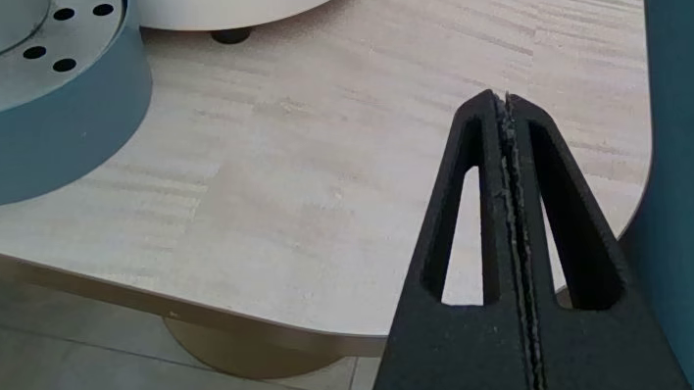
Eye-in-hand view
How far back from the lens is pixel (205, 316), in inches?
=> 9.5 inches
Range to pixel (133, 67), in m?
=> 0.264 meters
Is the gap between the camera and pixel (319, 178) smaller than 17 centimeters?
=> no
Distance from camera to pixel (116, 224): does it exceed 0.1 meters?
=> yes
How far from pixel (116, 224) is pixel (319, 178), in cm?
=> 7.7 centimeters
